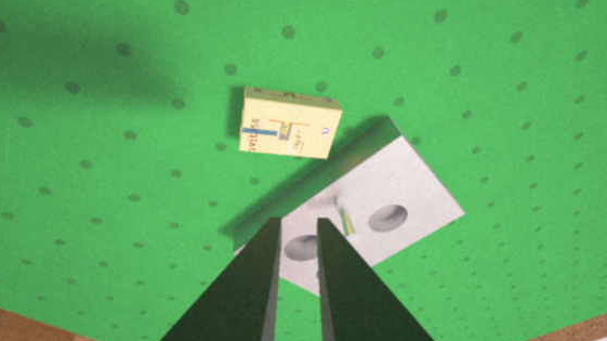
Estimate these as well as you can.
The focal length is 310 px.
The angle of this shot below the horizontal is 49°.
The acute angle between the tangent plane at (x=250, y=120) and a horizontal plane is 0°.
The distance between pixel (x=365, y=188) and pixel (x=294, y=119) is 8 centimeters.
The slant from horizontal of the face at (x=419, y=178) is 0°.
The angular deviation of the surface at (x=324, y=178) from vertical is 0°.
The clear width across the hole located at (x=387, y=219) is 4 centimeters.
